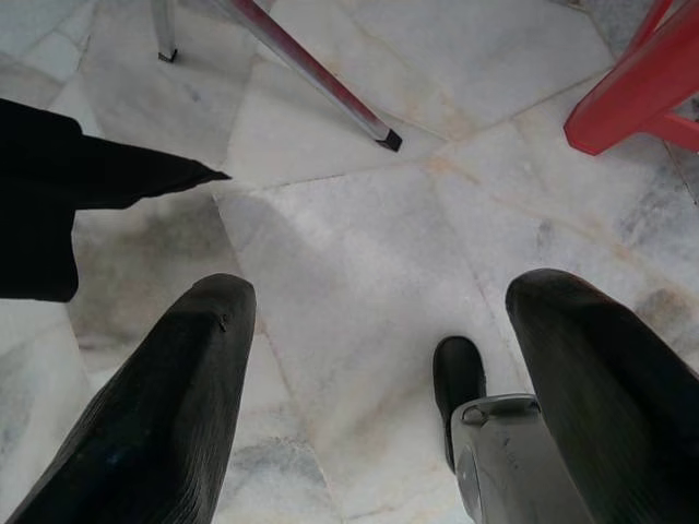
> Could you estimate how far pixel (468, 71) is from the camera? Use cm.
It's about 66.0 cm away.
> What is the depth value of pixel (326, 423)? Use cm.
I'd estimate 64.8 cm.
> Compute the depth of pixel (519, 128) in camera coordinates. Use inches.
Its depth is about 25.4 in.
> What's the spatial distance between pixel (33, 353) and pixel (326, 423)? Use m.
Around 0.499 m.
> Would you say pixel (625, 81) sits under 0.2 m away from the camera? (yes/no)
No
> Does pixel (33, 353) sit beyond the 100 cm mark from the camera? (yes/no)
No
